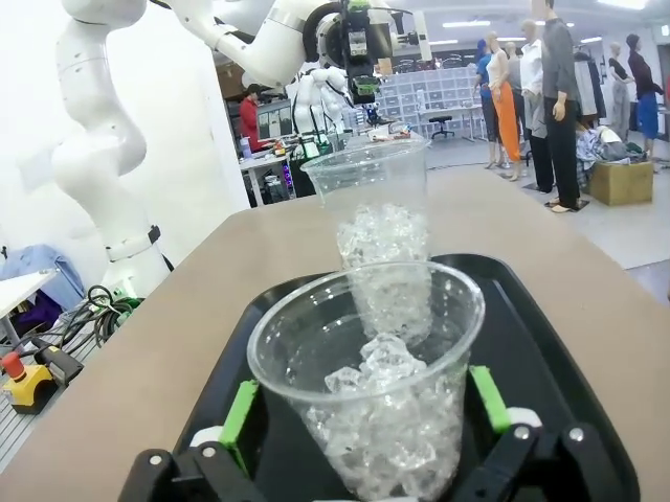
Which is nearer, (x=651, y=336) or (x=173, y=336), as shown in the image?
(x=651, y=336)

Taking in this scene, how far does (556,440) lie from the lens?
0.083 meters

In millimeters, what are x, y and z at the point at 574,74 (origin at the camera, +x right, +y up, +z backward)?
(1897, 1452, -2248)

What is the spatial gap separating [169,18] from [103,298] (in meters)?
1.456

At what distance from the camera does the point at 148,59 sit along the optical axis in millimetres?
1488

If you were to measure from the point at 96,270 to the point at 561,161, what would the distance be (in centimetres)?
343.3

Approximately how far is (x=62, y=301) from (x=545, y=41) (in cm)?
374.9

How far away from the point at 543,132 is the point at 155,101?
3.120 metres

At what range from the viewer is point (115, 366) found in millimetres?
342

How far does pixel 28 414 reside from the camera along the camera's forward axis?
47.3 cm

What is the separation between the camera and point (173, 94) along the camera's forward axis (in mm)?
1564

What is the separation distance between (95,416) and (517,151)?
430.5 cm

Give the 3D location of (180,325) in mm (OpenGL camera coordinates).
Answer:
(-162, -69, -396)

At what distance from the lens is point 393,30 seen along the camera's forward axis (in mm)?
453

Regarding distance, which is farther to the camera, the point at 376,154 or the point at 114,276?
the point at 114,276

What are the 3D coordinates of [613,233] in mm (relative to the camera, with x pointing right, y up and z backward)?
(1973, 203, -2110)

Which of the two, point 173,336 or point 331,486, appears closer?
point 331,486

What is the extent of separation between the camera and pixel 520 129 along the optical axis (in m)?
3.682

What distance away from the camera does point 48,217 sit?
74.66 inches

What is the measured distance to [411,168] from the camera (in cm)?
22.8

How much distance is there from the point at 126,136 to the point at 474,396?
2.542ft

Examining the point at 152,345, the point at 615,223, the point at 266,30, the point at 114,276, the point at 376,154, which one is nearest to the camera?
the point at 376,154

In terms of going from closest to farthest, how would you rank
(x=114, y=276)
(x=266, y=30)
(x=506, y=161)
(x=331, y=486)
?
(x=331, y=486), (x=266, y=30), (x=114, y=276), (x=506, y=161)
